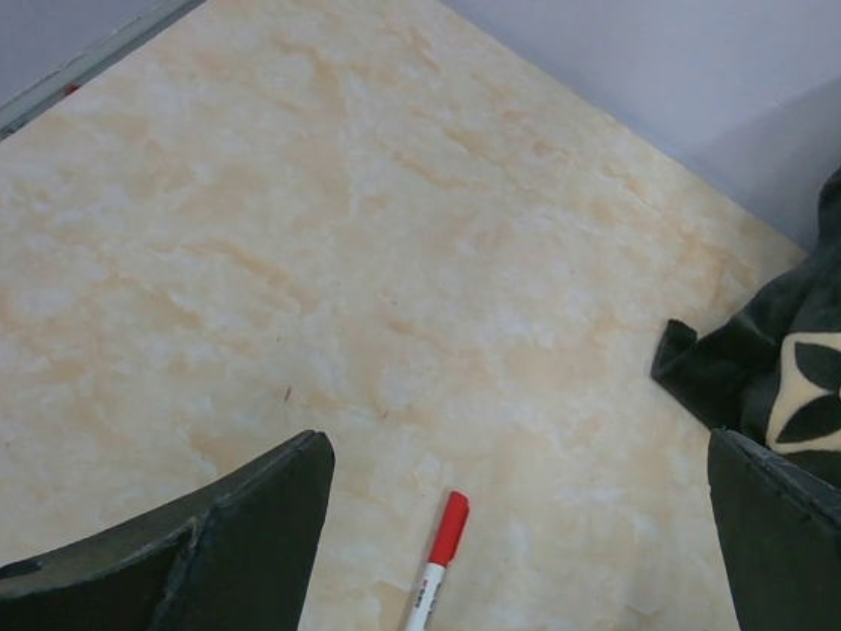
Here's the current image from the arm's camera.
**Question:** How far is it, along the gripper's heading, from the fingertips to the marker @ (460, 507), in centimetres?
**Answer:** Looks like 9.5 centimetres.

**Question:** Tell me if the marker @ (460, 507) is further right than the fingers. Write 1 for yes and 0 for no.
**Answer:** 0

